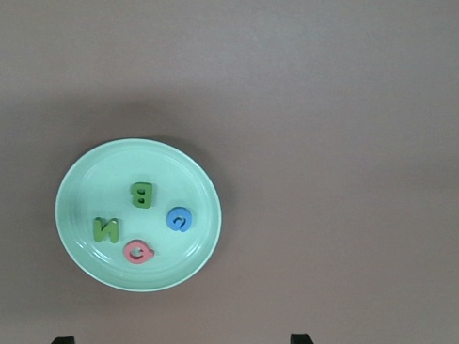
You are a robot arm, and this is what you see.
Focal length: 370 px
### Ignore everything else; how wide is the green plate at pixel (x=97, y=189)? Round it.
8 inches.

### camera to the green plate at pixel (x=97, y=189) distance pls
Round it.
18 inches.

